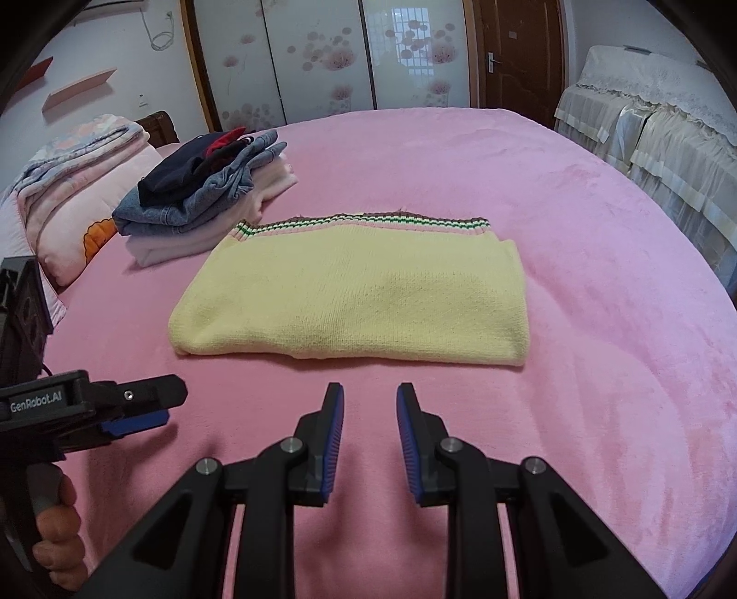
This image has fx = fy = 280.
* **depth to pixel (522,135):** 625mm
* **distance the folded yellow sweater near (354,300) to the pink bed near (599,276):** 254mm
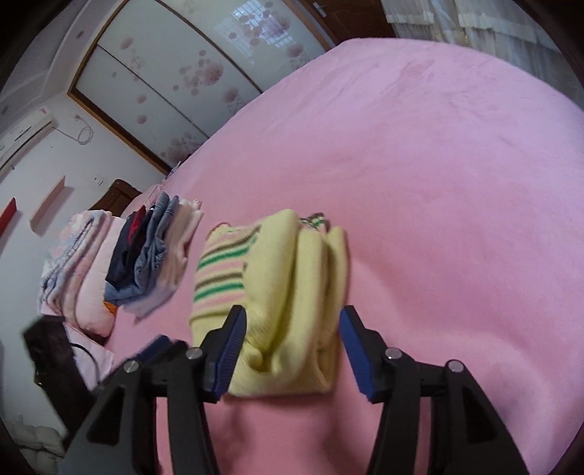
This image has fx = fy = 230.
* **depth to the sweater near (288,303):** 164mm
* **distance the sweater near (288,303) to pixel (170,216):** 406mm
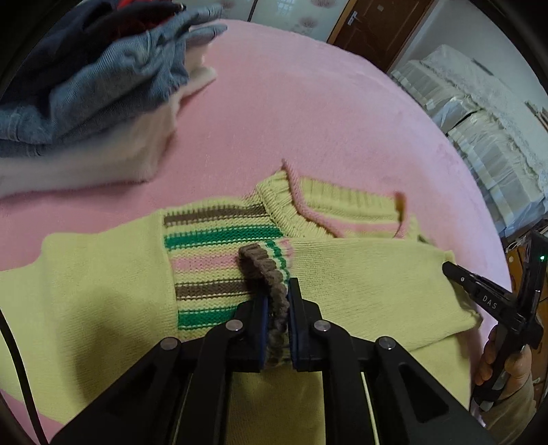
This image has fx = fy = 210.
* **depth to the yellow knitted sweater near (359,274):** 127mm
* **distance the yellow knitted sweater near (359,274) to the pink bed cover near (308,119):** 185mm
